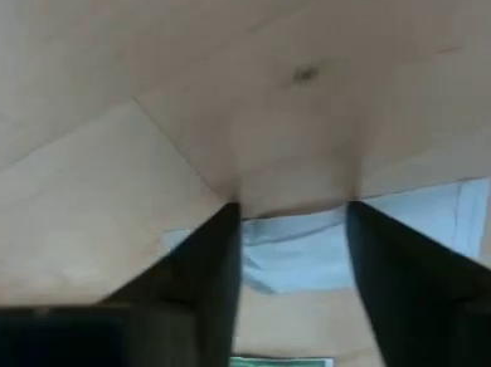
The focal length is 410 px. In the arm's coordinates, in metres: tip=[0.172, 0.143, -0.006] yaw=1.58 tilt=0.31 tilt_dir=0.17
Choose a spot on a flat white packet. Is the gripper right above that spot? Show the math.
Flat white packet: pixel (296, 248)
Spot straight below the gripper: (291, 215)
Offset right in the image ≈ 0.002 m
Offset up in the image ≈ -0.011 m
Image right, in the arm's axes = (cos(yaw), sin(yaw)) = (cos(1.58), sin(1.58)) = (-0.009, 1.000)
Image up, in the arm's axes = (-sin(yaw), cos(yaw)) = (-1.000, -0.009)
Move = offset right × image right + offset up × image up = 0.002 × (-0.009, 1.000) + (-0.011) × (-1.000, -0.009) = (0.011, 0.002) m
Goal = tip + move = (0.172, 0.143) + (0.011, 0.002) = (0.183, 0.145) m
Distance to move = √(0.011² + 0.002²) = 0.011 m
Lined up (within 0.02 m)? 0.011 < 0.02, so yes
